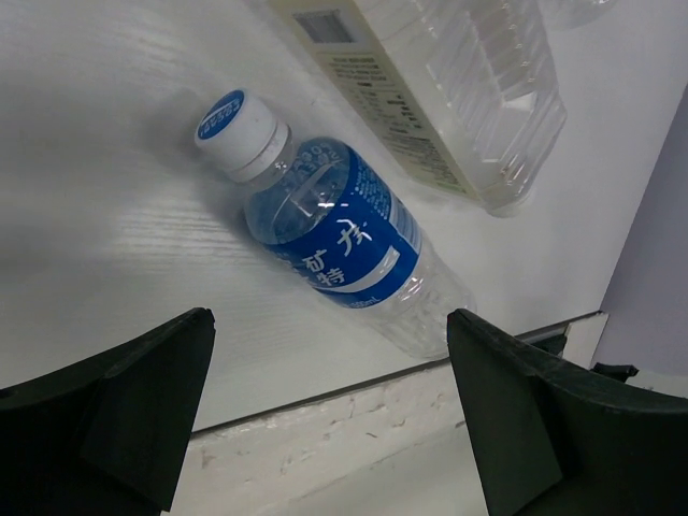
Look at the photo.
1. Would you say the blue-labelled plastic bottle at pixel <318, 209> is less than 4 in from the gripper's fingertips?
Yes.
